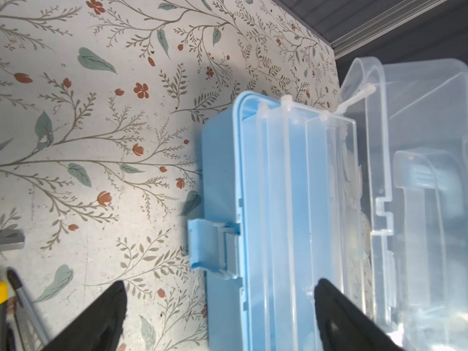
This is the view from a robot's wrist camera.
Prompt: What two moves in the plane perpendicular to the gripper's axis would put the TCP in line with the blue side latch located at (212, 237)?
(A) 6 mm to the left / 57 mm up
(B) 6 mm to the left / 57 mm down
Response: (B) 6 mm to the left / 57 mm down

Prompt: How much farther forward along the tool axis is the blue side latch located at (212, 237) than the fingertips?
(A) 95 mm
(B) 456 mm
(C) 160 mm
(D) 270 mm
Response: (A) 95 mm

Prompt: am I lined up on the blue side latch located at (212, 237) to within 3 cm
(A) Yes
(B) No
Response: (B) No

